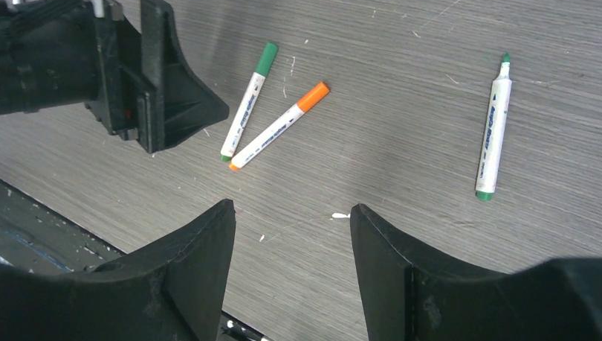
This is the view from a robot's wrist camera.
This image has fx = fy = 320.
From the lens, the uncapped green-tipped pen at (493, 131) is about 24.5 cm away.
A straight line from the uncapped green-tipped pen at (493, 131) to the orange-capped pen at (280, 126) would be 17.6 cm long.
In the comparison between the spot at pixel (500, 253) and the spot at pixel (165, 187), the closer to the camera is the spot at pixel (500, 253).
